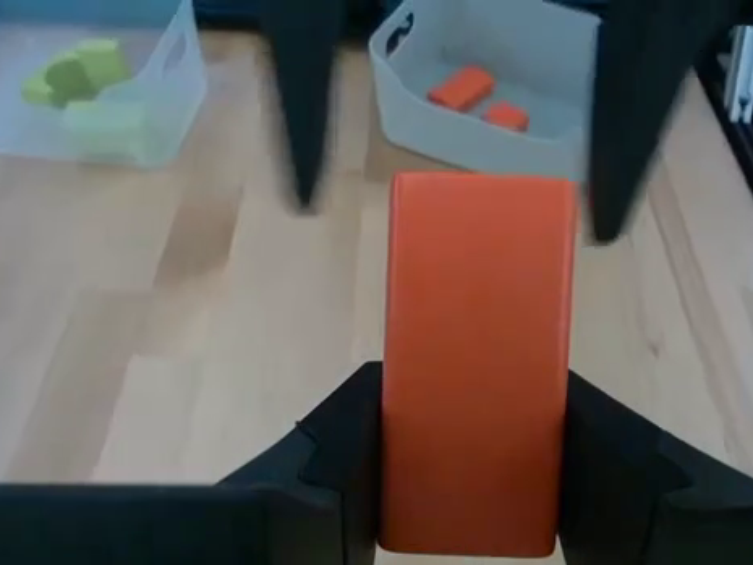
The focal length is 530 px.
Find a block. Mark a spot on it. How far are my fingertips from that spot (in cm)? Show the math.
Where the fingertips would meet: pixel (466, 388), depth ≈ 11.0 cm
Block: pixel (480, 339), depth ≈ 8.7 cm
Ahead = object depth - fingertip depth = 8.7 - 11.0 = -2.3 cm
Right of the fingertips ≈ 0.0 cm
Down from the fingertips ≈ -1.2 cm
Total distance = √(ahead² + right² + down²) = √((-2.3)² + 0.0² + (-1.2)²) = 2.6 cm
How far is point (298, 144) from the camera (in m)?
0.12
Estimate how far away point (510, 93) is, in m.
0.48
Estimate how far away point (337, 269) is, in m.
0.38
